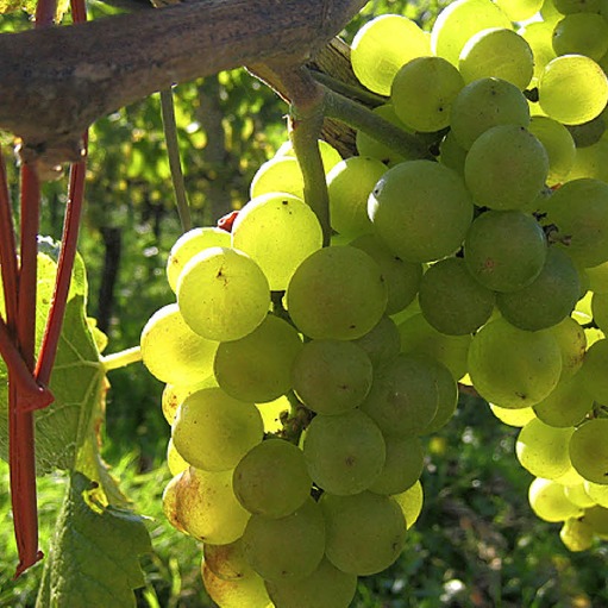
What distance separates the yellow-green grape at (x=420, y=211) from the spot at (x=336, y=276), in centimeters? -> 1.7 cm
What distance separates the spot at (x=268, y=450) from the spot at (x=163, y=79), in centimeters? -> 6.6 cm
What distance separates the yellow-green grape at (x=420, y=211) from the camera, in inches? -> 7.6 in
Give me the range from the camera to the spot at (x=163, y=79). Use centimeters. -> 15.8 cm
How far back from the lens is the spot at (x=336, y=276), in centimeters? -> 19.1 cm
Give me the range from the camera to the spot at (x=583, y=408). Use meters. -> 0.231 m
